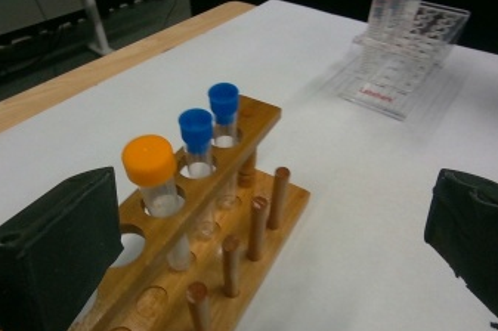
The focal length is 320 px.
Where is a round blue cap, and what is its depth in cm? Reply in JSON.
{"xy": [195, 118], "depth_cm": 15.4}
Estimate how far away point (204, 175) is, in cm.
17.6
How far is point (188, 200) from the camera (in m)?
0.17
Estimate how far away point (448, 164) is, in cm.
30.7
